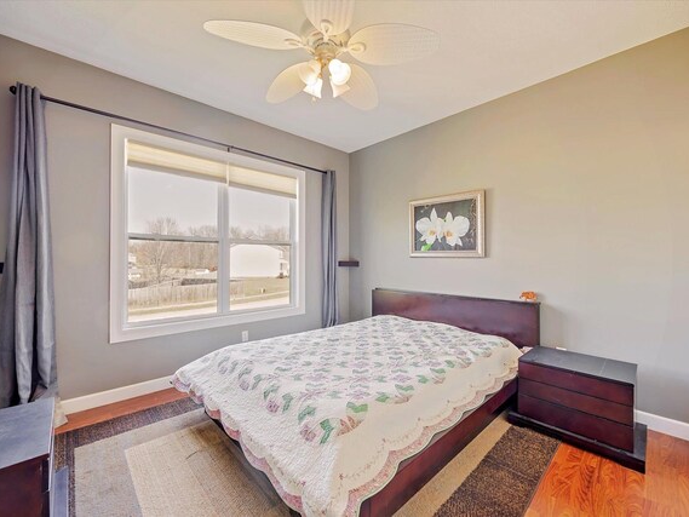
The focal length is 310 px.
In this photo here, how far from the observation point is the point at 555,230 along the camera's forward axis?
270 centimetres

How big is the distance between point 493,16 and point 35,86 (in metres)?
3.28

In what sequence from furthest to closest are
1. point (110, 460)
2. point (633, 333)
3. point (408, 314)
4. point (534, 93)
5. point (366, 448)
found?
point (408, 314), point (534, 93), point (633, 333), point (110, 460), point (366, 448)

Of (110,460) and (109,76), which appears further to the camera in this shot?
(109,76)

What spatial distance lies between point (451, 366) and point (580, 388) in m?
0.84

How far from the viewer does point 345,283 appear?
458cm

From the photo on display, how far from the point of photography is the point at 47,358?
2.26 metres

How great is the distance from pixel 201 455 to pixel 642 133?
12.4ft

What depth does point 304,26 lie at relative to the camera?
2095 mm

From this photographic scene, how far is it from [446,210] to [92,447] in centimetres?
355

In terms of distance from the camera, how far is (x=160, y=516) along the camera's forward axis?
1.49 meters

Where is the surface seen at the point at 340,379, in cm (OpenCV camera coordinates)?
(-2, 72, 185)

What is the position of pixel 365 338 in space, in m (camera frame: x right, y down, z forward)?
(0.18, 0.71, 2.78)

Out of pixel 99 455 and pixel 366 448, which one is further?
pixel 99 455

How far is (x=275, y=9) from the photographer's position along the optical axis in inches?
77.4

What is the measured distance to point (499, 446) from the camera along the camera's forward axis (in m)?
2.05

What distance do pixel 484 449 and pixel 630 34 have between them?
300cm

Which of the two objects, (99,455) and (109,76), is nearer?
(99,455)

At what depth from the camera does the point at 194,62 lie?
98.8 inches

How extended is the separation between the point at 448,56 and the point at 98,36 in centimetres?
256

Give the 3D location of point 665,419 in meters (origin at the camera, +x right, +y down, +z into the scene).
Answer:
(2.26, 1.14, 2.21)

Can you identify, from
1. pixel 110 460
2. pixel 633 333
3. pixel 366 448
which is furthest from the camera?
pixel 633 333

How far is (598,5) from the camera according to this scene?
6.34 feet
